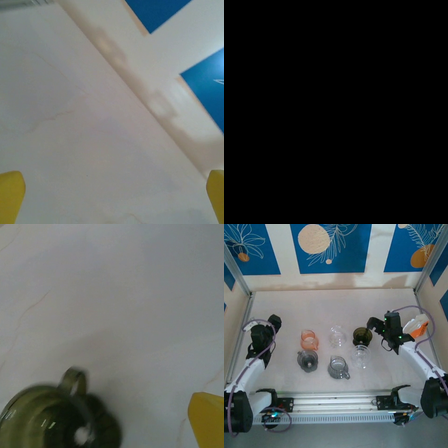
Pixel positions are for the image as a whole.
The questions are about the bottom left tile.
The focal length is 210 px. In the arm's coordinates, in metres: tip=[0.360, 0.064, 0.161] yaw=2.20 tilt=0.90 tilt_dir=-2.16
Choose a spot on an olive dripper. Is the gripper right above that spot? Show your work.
Olive dripper: pixel (48, 425)
Spot straight below the gripper: (141, 404)
Gap right in the image ≈ -0.090 m
Gap up in the image ≈ -0.021 m
Image right, in the arm's axes = (cos(yaw), sin(yaw)) = (cos(2.20), sin(2.20)) = (-0.589, 0.808)
Image up, in the arm's axes = (-sin(yaw), cos(yaw)) = (-0.808, -0.589)
Move = gap right * image right + gap up * image up = -0.090 * (-0.589, 0.808) + (-0.021) * (-0.808, -0.589) = (0.070, -0.060) m
Goal = tip + move = (0.360, 0.064) + (0.070, -0.060) = (0.430, 0.004) m
Distance to move = sqrt(0.070^2 + (-0.060)^2) = 0.092 m
Lined up (within 0.02 m)? 0.092 >= 0.02, so no
